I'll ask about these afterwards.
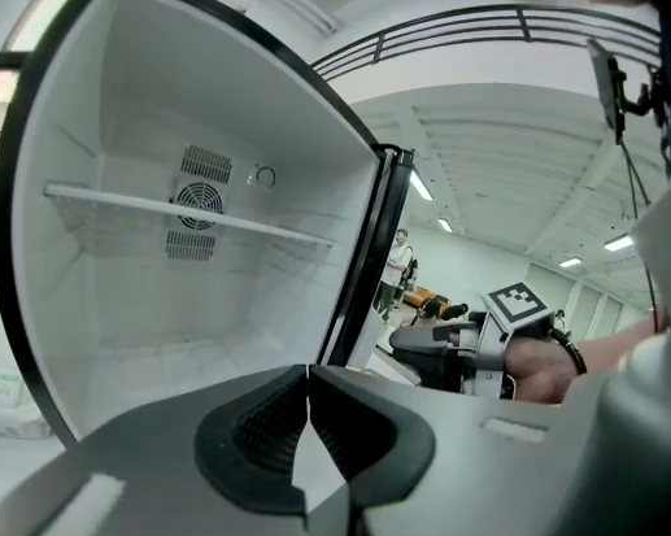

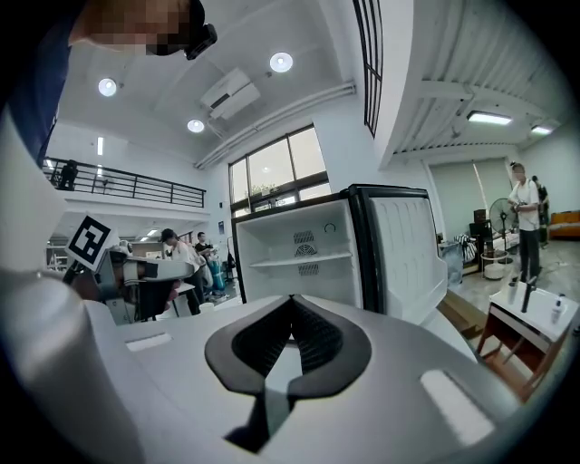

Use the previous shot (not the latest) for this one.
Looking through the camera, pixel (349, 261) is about 32.4 cm away.
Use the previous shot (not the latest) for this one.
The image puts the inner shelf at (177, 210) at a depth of 13.7 cm.
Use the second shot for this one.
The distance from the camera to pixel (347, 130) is 284.7 cm.
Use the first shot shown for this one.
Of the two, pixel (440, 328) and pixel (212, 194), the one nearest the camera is pixel (440, 328).
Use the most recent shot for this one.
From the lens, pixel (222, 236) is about 446.3 cm away.
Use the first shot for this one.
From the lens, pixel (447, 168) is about 264.3 cm away.
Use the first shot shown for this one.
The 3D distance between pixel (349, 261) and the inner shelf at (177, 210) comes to 25.2 cm.
